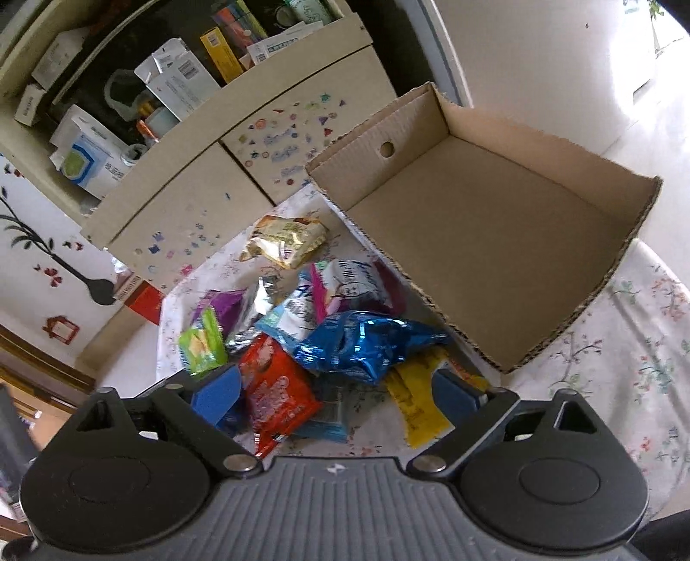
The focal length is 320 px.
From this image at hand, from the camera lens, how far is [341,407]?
254mm

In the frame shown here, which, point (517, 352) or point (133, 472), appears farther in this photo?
point (517, 352)

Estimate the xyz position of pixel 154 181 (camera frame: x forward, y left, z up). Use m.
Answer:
(0.403, 0.270, 0.169)

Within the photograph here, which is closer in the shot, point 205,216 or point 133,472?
point 133,472

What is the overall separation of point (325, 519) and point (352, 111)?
1.669ft

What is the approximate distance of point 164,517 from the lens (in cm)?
3.7

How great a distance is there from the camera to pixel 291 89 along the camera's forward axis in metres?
0.386

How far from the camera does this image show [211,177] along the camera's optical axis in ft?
1.431

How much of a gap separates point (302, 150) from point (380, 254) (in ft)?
0.944

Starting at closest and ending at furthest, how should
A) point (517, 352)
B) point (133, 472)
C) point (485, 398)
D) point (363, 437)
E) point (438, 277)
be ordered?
1. point (133, 472)
2. point (485, 398)
3. point (517, 352)
4. point (363, 437)
5. point (438, 277)

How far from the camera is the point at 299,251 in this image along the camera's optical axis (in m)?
0.354

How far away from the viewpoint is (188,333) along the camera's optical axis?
365 mm

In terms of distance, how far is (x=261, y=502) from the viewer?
0.147ft

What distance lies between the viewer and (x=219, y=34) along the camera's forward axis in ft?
1.036

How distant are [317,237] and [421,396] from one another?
0.735ft

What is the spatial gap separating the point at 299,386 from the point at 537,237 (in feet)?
0.800

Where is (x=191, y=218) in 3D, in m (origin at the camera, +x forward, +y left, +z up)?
(0.468, 0.231, 0.121)

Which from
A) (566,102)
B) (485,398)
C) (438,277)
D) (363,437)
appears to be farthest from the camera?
(566,102)

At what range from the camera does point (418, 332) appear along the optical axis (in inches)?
8.50

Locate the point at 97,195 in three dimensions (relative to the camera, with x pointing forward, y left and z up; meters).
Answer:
(0.397, 0.387, 0.160)

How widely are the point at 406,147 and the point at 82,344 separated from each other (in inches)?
57.50

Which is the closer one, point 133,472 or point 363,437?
point 133,472

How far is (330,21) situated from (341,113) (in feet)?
0.518
